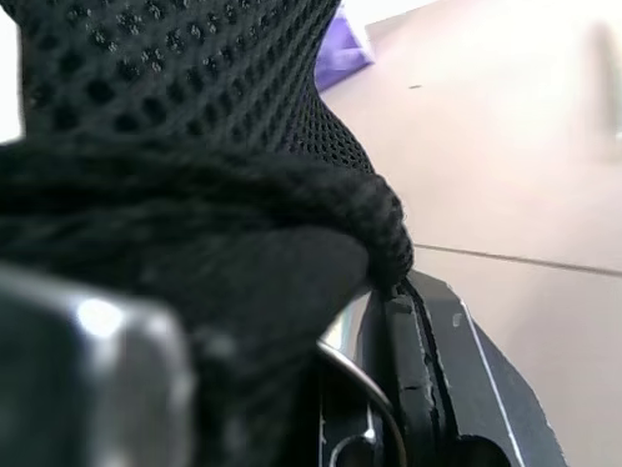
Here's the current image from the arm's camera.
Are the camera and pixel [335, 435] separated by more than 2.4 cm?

Yes.

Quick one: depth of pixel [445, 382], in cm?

6.1 cm.

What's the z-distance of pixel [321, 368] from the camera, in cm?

6.3 cm.

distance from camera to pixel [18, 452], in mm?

44 mm.

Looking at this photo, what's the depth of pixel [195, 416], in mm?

49 mm.

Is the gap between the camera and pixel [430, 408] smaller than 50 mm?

No.

